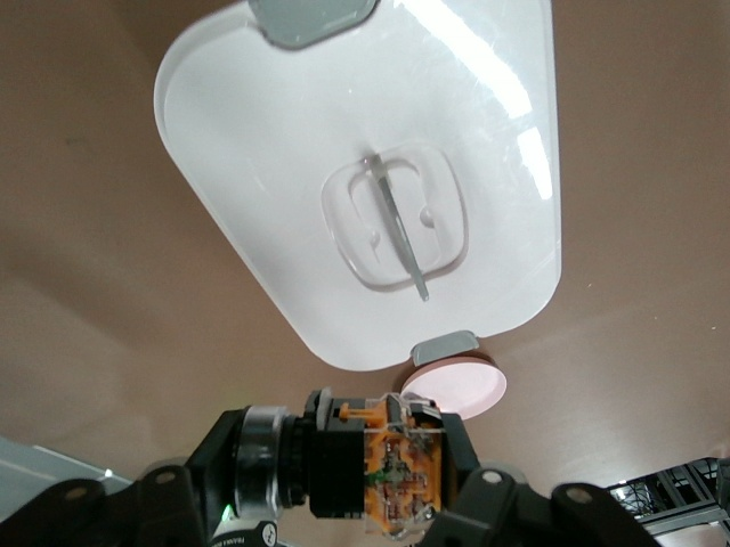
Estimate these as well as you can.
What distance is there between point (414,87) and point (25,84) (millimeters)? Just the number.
341
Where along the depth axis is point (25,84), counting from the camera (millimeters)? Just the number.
371
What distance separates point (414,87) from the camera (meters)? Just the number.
0.256
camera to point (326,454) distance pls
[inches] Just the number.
5.1
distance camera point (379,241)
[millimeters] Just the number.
331
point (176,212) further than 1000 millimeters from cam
No.
